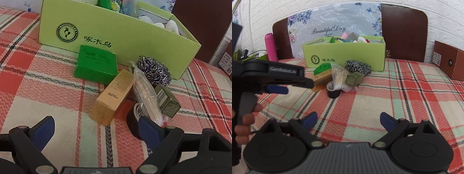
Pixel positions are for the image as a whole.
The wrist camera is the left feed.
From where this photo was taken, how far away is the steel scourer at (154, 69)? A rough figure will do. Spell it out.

Twenty-six centimetres.

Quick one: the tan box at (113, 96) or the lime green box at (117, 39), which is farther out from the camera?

The lime green box.

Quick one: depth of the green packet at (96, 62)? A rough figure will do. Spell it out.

Twenty-five centimetres.

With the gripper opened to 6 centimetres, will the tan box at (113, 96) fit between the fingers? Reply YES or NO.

YES.

